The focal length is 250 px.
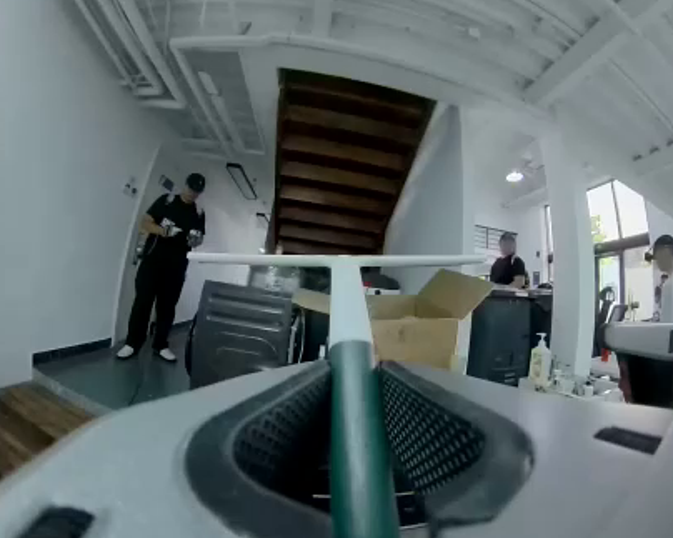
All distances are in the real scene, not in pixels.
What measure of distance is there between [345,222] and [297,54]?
1.798 metres

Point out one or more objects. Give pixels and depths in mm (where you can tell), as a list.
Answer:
- blade (327, 260): 163 mm
- green handle (360, 483)

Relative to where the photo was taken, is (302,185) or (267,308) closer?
(267,308)

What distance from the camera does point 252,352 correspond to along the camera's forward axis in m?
1.277

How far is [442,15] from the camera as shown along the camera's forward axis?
104.1 centimetres

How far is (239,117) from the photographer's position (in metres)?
2.402

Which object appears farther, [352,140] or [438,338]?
[352,140]

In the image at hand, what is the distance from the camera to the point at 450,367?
1126 mm

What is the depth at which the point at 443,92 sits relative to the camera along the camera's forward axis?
1441 millimetres

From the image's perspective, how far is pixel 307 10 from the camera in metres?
1.154

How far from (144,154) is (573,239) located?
12.312 feet

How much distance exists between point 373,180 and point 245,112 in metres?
1.575

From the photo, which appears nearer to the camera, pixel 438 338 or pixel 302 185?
pixel 438 338

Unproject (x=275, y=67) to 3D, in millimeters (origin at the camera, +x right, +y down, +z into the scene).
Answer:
(-454, -1407, 1427)

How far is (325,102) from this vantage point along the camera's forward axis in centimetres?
181.7

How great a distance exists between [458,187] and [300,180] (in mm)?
1593

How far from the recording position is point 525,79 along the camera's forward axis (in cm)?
137.3

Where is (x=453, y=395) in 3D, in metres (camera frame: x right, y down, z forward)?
(0.038, 0.043, 0.076)
